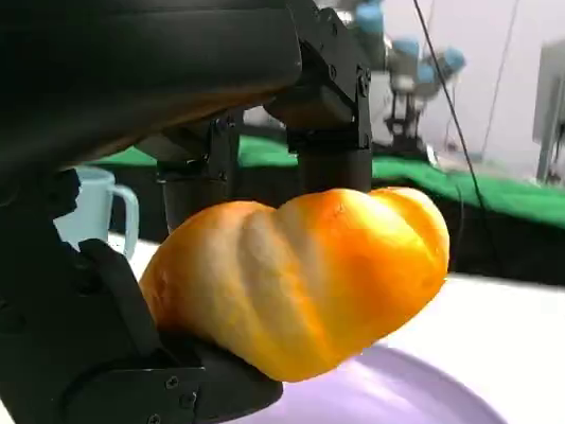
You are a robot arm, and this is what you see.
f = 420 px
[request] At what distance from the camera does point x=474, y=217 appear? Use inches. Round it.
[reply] 28 in or so.
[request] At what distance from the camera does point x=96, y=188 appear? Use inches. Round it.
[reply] 14 in or so.
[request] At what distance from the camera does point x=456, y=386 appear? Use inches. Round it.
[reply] 9 in or so.
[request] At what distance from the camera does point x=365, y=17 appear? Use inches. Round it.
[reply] 39 in or so.
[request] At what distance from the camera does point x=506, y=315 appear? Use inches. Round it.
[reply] 16 in or so.
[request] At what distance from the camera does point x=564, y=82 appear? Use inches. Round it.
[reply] 45 in or so.
